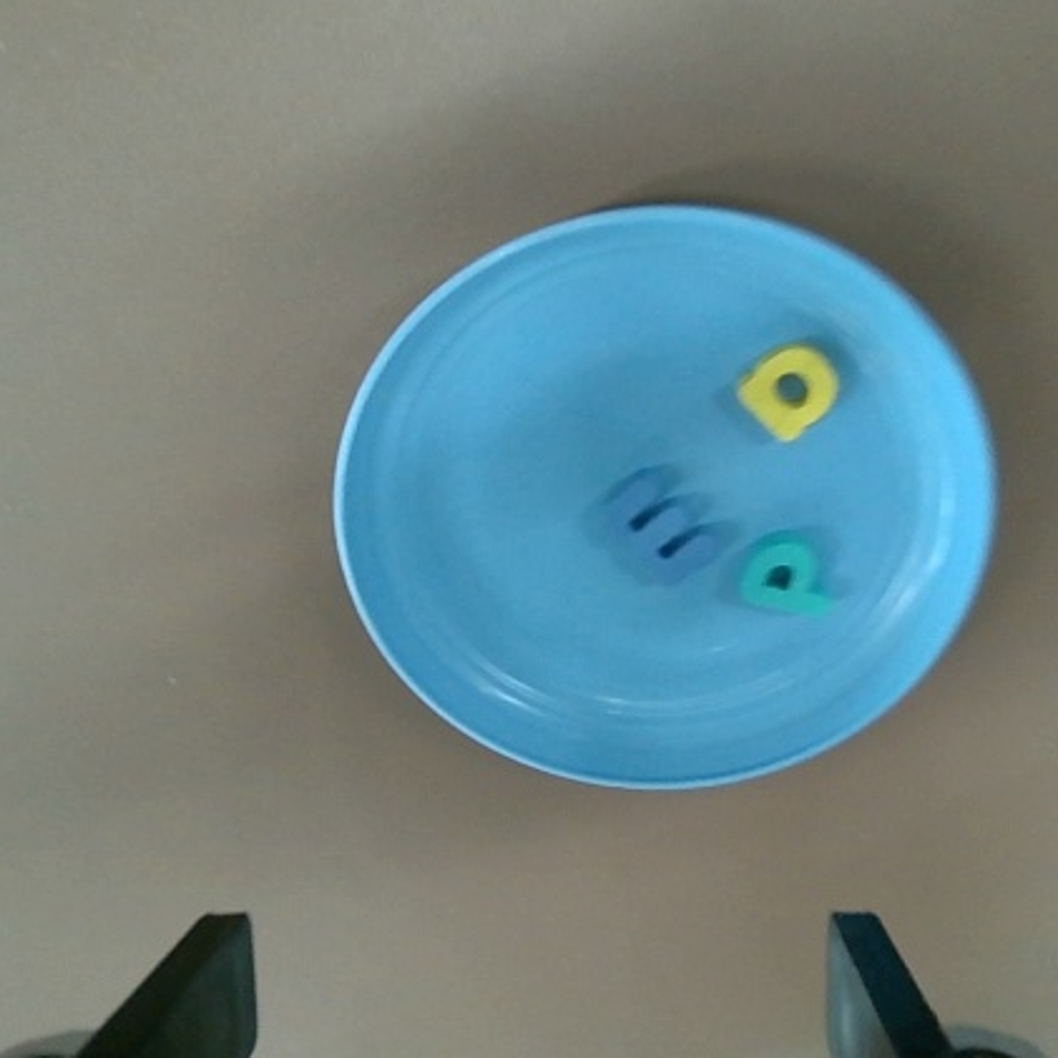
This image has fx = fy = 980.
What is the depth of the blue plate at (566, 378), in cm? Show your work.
Actual size ~ 19.3 cm
Edges: (335, 497), (993, 497)
Apparent size = 993 - 335 = 658 px
Distance from the camera = focal length * actual size / apparent size = 980 * 19.3 / 658 = 28.7 cm
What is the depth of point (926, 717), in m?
0.35
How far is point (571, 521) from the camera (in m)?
0.31
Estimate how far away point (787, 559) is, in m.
0.31
